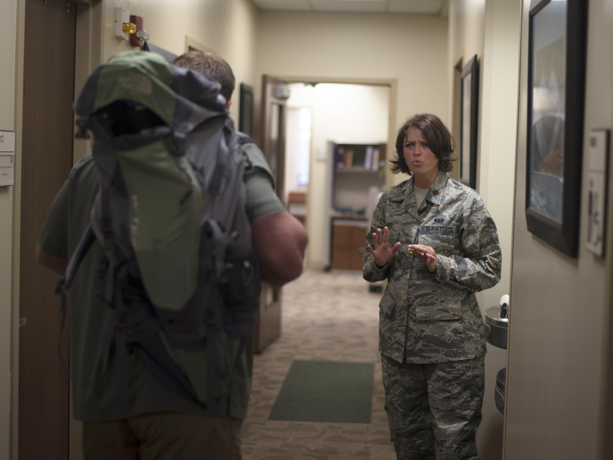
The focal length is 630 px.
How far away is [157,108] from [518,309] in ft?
3.76

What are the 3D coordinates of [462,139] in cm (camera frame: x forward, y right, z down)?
(348, 87, -50)

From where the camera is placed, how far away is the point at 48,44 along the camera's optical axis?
240cm

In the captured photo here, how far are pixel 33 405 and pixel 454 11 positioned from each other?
3.36 meters

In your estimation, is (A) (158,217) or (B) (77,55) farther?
(B) (77,55)

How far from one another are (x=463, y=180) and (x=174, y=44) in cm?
177

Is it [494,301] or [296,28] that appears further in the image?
[296,28]

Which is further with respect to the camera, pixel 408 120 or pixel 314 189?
pixel 314 189

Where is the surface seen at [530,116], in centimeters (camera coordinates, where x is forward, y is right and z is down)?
(160, 57, -29)

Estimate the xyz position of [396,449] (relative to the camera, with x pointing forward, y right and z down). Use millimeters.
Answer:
(2475, 358, 869)

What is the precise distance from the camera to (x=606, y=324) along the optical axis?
973 mm

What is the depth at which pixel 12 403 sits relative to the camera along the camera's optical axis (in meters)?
2.08

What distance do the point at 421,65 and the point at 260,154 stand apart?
4784 mm

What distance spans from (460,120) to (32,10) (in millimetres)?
2327

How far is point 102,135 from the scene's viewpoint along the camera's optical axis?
1.17m

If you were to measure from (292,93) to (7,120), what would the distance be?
24.3ft

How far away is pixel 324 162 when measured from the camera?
899 cm

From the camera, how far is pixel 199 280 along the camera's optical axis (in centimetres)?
118

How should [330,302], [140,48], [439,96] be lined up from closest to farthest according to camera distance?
[140,48]
[439,96]
[330,302]

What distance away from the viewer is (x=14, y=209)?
204 cm

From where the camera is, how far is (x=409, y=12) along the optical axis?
5736 mm

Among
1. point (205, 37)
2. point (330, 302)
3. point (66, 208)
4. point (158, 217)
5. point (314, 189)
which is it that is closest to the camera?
point (158, 217)

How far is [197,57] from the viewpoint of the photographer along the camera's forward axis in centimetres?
138
